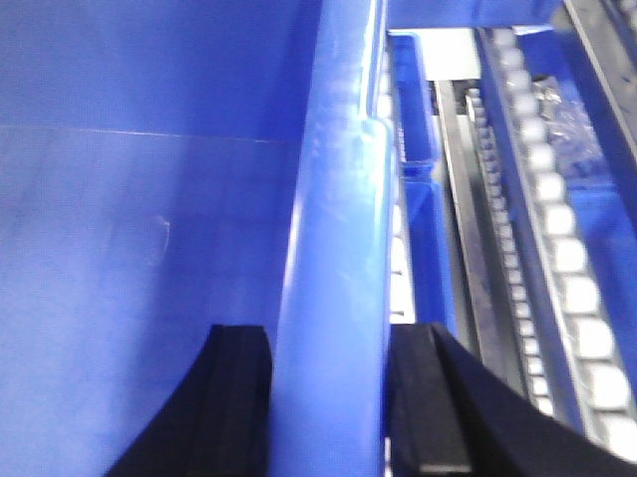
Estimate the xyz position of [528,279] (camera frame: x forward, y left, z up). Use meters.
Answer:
(0.416, -0.175, -0.034)

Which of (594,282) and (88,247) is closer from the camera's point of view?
(88,247)

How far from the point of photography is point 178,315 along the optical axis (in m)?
0.261

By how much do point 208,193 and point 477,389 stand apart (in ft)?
0.772

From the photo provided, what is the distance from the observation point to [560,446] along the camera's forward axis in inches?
2.70

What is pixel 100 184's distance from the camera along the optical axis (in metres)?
0.296

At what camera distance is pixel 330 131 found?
105mm

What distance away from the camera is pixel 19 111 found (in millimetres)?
313

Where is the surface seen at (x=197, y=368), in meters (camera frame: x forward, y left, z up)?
(0.093, 0.023, -0.024)

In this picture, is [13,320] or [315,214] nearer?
[315,214]

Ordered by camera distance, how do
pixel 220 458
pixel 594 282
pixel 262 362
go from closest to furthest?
pixel 220 458, pixel 262 362, pixel 594 282

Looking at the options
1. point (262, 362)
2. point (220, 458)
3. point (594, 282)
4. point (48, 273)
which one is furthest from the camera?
point (594, 282)

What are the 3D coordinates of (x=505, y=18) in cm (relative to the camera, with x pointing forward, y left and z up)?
(52.8, -20.1, 23.7)

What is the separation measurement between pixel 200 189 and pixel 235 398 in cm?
22.5

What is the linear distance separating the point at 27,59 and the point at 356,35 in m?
0.231

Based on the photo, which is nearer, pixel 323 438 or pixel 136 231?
pixel 323 438

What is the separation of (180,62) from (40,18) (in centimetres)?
8.4

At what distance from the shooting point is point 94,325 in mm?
261

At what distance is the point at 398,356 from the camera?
100 mm

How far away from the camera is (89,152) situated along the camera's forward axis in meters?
0.311

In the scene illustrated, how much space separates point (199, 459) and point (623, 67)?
51.5 cm

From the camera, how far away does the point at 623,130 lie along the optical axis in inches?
15.81

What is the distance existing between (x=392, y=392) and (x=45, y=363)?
9.05 inches
